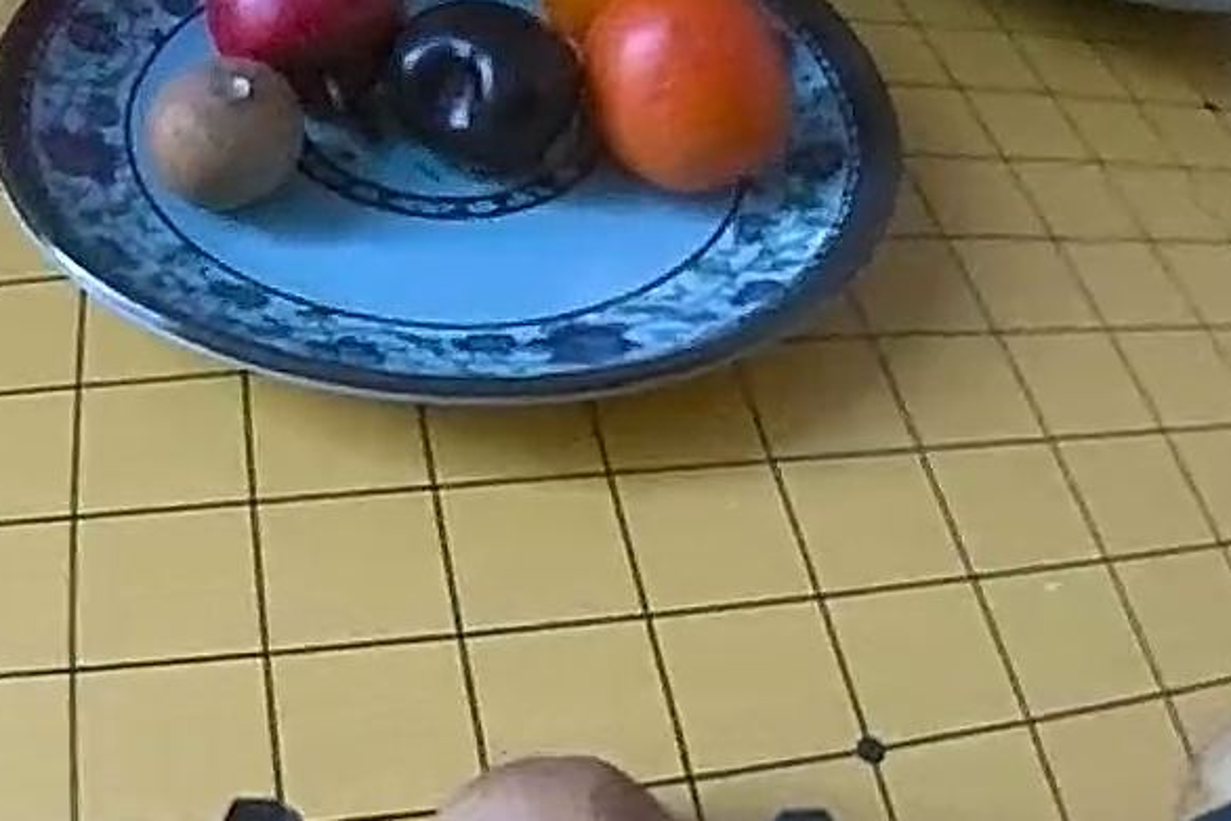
1. Which is the narrower of the two in the real world, the orange seen at <683, 64> or the brown round fruit seen at <217, 131>?
brown round fruit
2. Taking the brown round fruit seen at <217, 131> as the fixed target, in which direction, right or left, must the orange seen at <683, 64> travel within the frame?
left
3. which direction does the blue-patterned plate seen at <391, 274> have to move sideways to be centered in the pic?
right
4. Ignoring left and right, is the orange seen at <683, 64> up or down from the blue-patterned plate seen at <391, 274> in the picture?
up
5. Direction in the image for moving the blue-patterned plate seen at <391, 274> to the brown round fruit seen at <217, 131>? Answer up or down.
up
